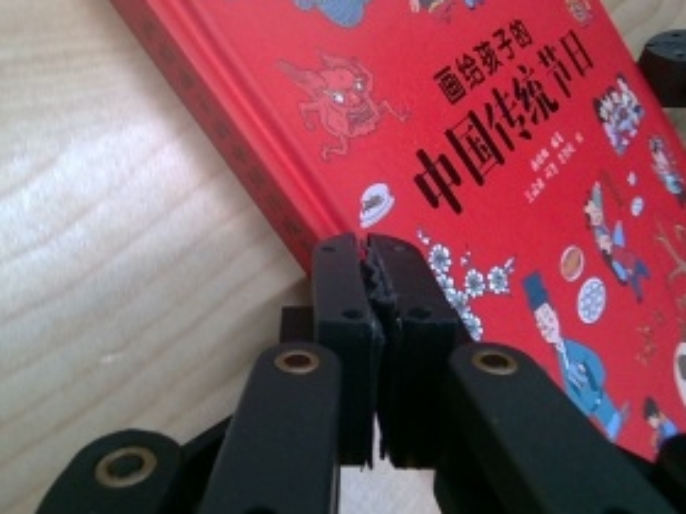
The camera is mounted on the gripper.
1. How far is the spot at pixel column 1, row 157 from me, looking through this camera?
Looks like 4in.
2. Please tell me the depth of the spot at pixel column 417, row 363 as seen from the camera.
Approximately 3in.
3. I'd like the distance from the camera to the spot at pixel column 476, row 177.
I'd say 5in.
4. Depth check: which is nearer the camera, the spot at pixel column 515, row 275 or the spot at pixel column 35, row 387?
The spot at pixel column 35, row 387 is closer.
5. Guess how far the spot at pixel column 295, row 216 is from the lens.
4in.
